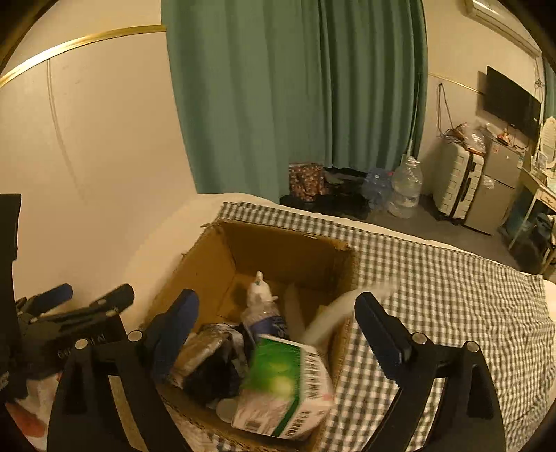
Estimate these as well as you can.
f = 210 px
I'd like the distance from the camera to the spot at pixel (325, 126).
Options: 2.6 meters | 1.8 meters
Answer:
1.8 meters
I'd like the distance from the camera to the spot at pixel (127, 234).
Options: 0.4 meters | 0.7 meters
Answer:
0.4 meters
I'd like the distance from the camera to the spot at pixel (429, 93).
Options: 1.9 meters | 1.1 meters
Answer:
1.1 meters
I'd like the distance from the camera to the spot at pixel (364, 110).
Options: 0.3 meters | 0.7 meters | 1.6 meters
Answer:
1.6 meters
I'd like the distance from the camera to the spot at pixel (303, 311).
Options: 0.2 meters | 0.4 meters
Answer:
0.4 meters
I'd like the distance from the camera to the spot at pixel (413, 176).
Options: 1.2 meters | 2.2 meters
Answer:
1.2 meters
